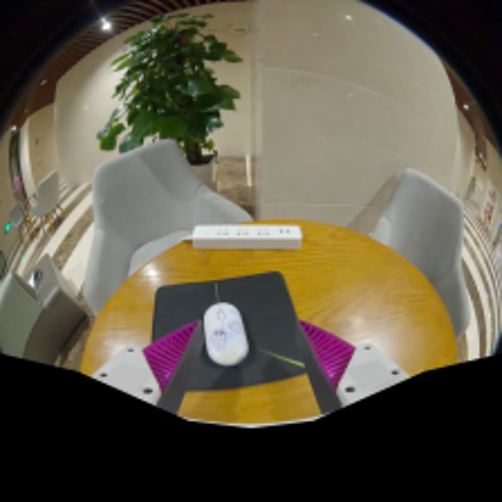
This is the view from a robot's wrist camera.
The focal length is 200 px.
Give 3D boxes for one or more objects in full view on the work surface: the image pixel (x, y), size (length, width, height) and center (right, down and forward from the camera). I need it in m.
1. white power strip: [243, 236], [0.236, 0.046, 0.030], [-0.011, -0.027, 0.425] m

